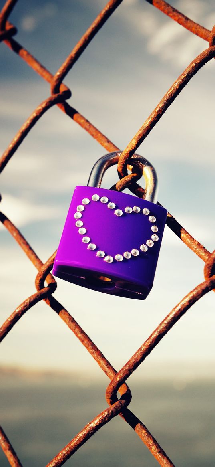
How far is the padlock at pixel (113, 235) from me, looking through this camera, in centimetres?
21.9 cm.
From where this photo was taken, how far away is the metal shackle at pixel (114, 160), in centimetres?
23.9 cm.
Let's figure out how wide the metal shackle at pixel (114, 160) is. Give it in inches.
0.8 in.
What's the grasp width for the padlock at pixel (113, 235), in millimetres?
30 mm.
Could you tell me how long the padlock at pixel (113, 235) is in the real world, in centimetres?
4.4 cm.
